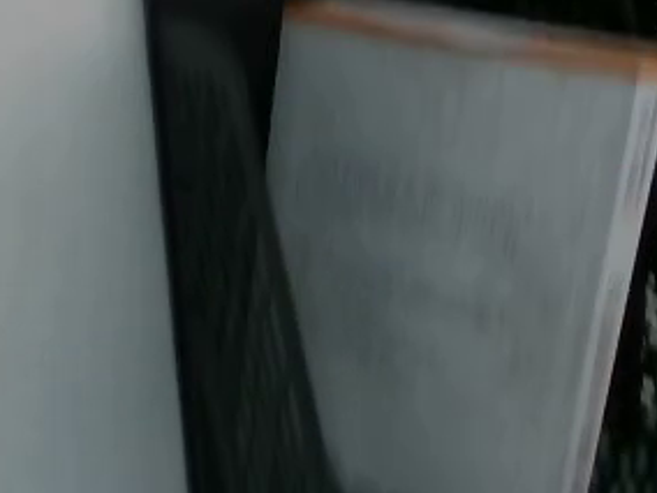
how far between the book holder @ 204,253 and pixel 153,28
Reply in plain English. The distance is about 8.9 cm.
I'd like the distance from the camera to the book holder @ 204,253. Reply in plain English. Around 55.2 cm.
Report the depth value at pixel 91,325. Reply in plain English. About 61.2 cm from the camera.
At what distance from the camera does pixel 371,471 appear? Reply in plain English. Looks like 54.2 cm.
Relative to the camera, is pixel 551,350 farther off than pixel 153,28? Nope.
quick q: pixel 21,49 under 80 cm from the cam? Yep.
